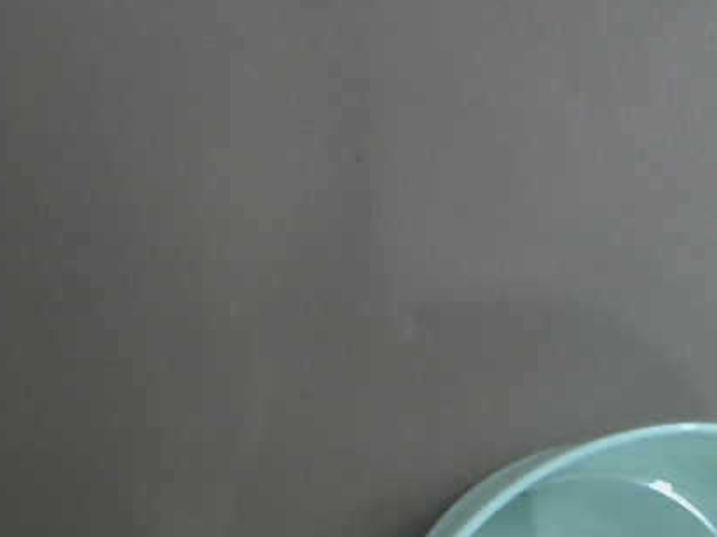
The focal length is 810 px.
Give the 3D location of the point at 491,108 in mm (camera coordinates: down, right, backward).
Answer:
(-38, 32, -191)

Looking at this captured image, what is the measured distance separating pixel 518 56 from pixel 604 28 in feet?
0.077

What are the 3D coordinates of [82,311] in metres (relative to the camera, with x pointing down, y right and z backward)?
(0.009, -0.059, -0.177)

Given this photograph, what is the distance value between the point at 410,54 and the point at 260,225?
5.3cm

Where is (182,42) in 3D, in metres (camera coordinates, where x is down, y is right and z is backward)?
(-0.051, -0.039, -0.182)

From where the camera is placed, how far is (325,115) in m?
0.186

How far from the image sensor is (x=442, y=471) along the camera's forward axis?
18.5cm

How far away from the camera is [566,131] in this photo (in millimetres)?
193

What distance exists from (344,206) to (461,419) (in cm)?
5.6

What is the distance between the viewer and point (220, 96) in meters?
0.183

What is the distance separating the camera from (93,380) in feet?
0.580

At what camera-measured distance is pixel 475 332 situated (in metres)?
0.188

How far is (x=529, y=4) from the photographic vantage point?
194 mm

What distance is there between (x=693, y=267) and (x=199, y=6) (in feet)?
0.434

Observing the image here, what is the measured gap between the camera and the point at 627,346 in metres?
0.192

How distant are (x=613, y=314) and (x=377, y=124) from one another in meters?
0.072

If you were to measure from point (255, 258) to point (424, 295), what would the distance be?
0.129 feet

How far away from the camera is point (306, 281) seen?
18.3 cm
